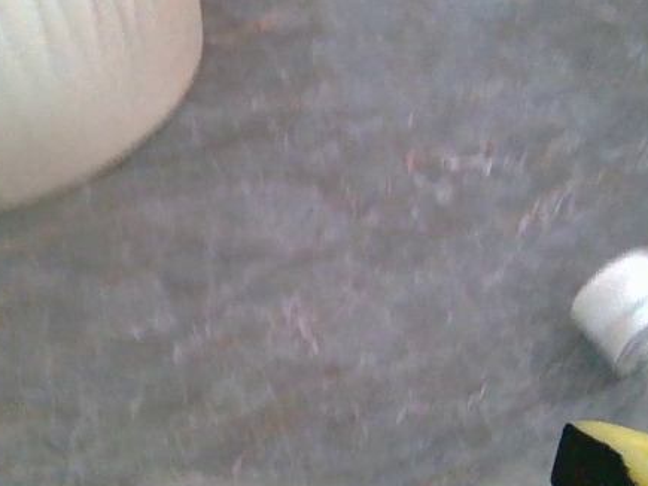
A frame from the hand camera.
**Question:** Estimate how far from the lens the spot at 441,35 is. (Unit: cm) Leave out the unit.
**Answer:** 31.4

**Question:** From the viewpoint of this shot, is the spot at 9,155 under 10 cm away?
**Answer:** No

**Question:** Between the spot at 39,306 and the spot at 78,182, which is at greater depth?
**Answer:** spot at 78,182

